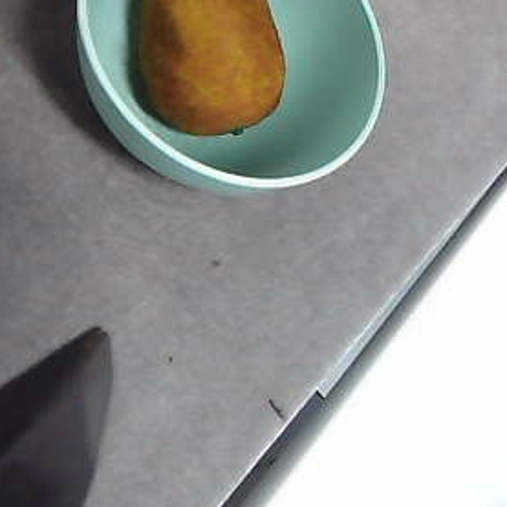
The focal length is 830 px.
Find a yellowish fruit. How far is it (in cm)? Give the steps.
Location: (211, 44)
Opposite edges: (140, 57), (279, 37)
Size in pixels = √((279 - 140)² + (57 - 37)²) = 140 px
Real size ≈ 5.4 cm
Depth = focal length × real size / size in pixels = 830 × 5.4 / 140 = 32.0 cm
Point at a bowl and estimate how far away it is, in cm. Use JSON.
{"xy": [346, 99], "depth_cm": 33.8}
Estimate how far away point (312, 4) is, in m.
0.355
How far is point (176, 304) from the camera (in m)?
0.313
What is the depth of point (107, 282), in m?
0.303
